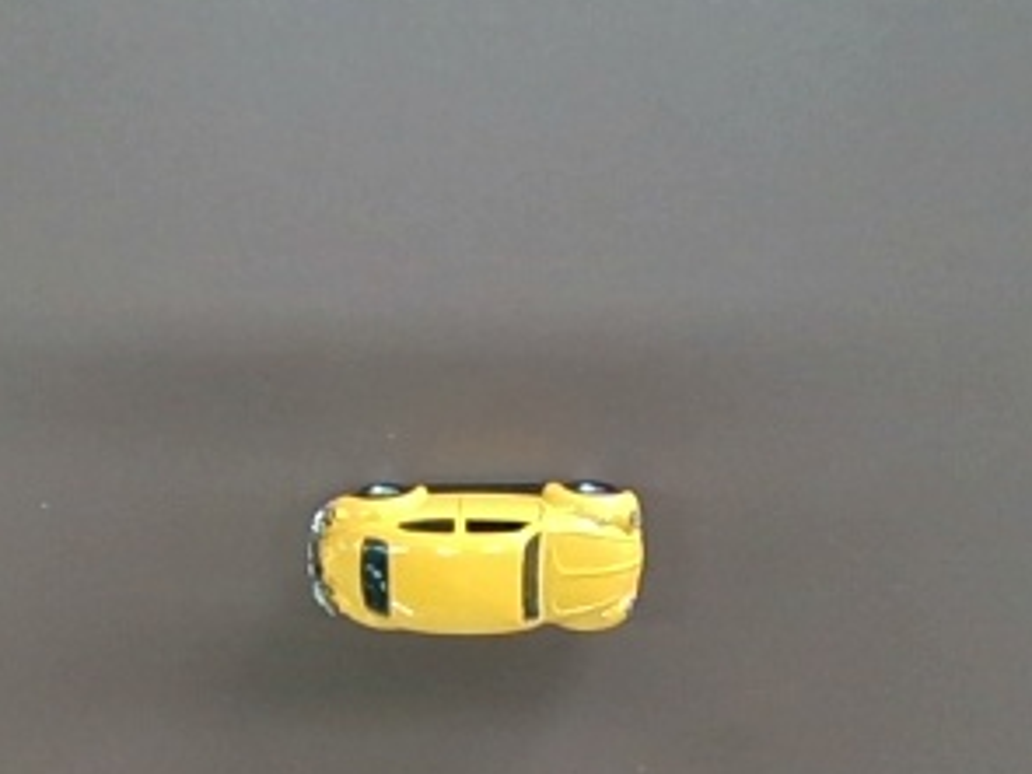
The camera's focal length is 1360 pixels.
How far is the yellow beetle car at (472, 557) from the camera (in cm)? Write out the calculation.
True size ≈ 10.9 cm
Endpoints: (309, 560), (641, 555)
Apparent size = √((641 − 309)² + (560 − 555)²) = 332 px
Depth = focal length × true size ÷ apparent size = 1360 × 10.9 ÷ 332 = 44.7 cm
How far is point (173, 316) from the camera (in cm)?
44.3
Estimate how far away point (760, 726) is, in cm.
47.8
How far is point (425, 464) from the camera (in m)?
0.455
